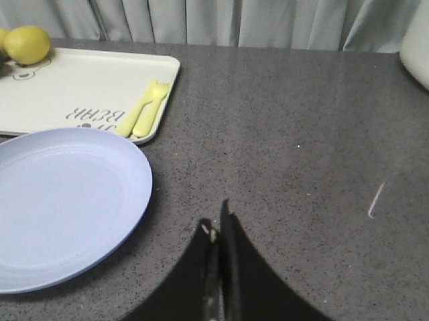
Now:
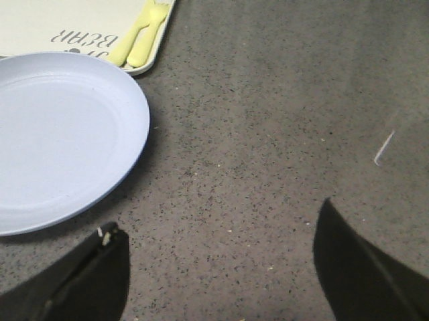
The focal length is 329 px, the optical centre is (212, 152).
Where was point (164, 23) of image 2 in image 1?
[165, 99]
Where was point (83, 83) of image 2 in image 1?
[93, 152]
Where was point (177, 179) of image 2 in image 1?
[177, 235]
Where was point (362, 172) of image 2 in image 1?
[346, 222]
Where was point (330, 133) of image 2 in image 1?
[315, 188]
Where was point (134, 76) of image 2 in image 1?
[139, 145]
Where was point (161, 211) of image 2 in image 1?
[163, 266]
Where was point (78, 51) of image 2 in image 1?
[90, 125]
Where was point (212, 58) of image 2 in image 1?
[207, 127]
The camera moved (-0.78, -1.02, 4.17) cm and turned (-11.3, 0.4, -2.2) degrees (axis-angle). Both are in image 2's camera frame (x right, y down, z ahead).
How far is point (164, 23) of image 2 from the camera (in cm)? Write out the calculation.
Same point in image 1: (165, 99)
Lens distortion: small
With the camera's turn undone = (165, 99) rotated by (11.3, -0.4, 2.2) degrees = (164, 27)
Parallax in y = 27 - 23 = 4 px, too small to triangulate
Depth by eye ≈ 47.4 cm
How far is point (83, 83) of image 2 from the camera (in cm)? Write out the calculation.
Same point in image 1: (93, 152)
Lens distortion: small
With the camera's turn undone = (93, 152) rotated by (11.3, -0.4, 2.2) degrees = (89, 81)
Parallax in x = 89 - 83 = 6 px, too small to triangulate
Depth by eye ≈ 38.3 cm
